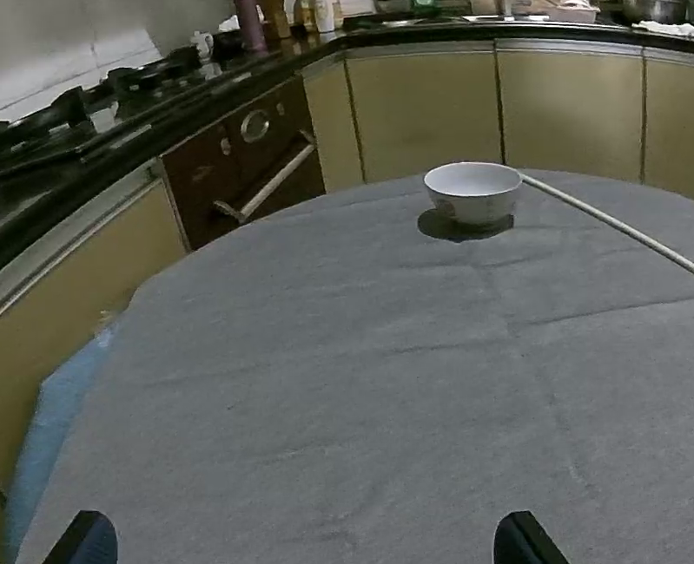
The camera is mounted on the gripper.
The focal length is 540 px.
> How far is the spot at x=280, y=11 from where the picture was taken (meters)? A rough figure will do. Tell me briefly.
The distance between the lens and the spot at x=280, y=11 is 1.81 m.
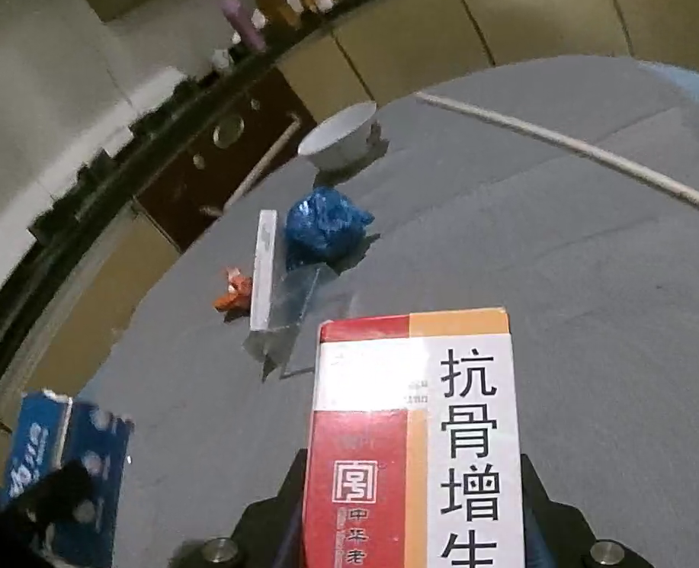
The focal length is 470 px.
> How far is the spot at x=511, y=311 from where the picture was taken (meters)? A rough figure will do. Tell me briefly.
The distance between the lens and the spot at x=511, y=311 is 0.29 m.
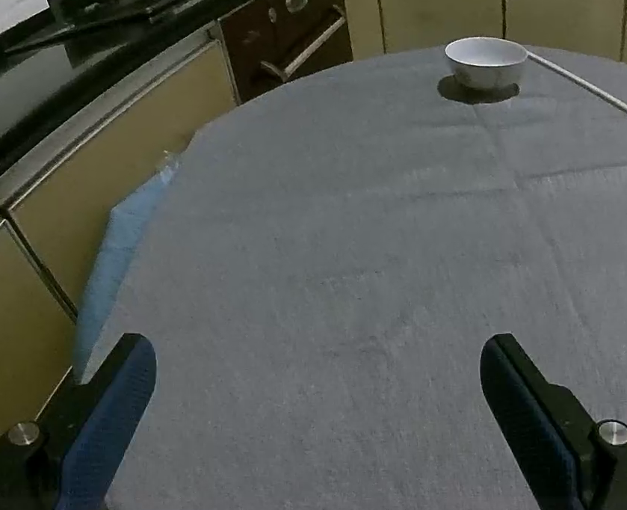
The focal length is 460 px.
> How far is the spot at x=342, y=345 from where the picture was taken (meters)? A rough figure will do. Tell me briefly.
The distance between the lens and the spot at x=342, y=345 is 0.33 m.
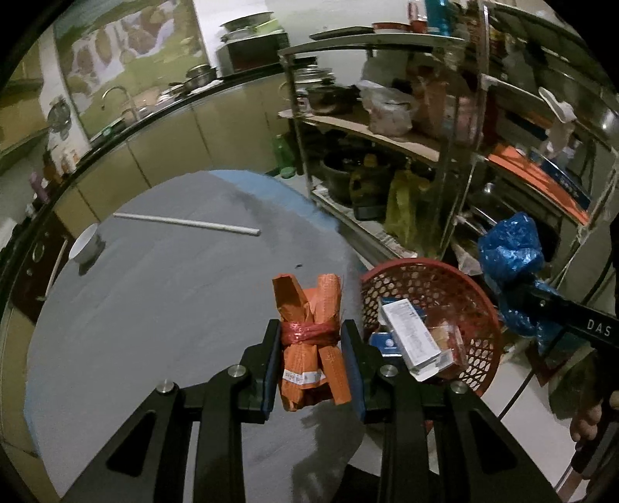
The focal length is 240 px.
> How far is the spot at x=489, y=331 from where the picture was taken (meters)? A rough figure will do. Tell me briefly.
The distance between the lens and the spot at x=489, y=331 is 0.27 m.
